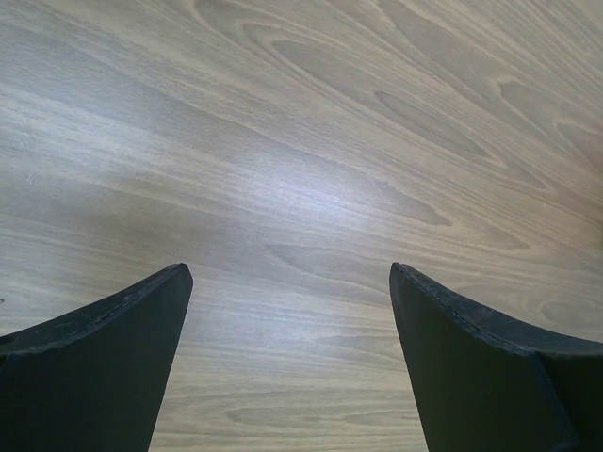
Q: From this vantage point, how far off is pixel (438,92), in cm?
A: 33.7
Q: Need to know if pixel (523,89) is further from the camera than pixel (69,278).
A: yes
Q: is pixel (164,147) nearer to camera compared to pixel (278,347)
A: yes
Q: Give the depth of pixel (21,168) relative to the camera. [cm]
A: 21.1
Q: How far away does pixel (457,47) sit from the point where this was shot, in cm?
A: 34.1
